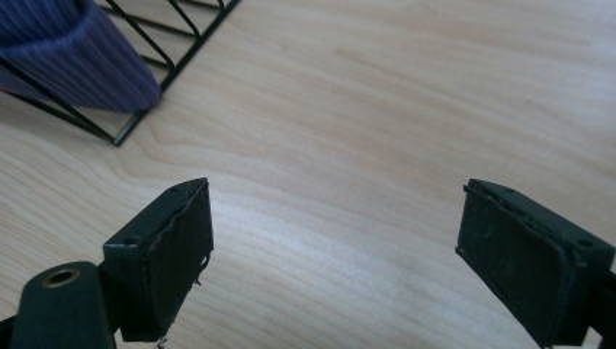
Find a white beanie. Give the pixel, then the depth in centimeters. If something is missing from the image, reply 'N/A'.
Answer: N/A
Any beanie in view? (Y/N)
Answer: Y
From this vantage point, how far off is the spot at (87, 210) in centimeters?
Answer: It's about 17.7 cm away.
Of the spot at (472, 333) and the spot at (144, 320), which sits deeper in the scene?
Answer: The spot at (472, 333) is farther.
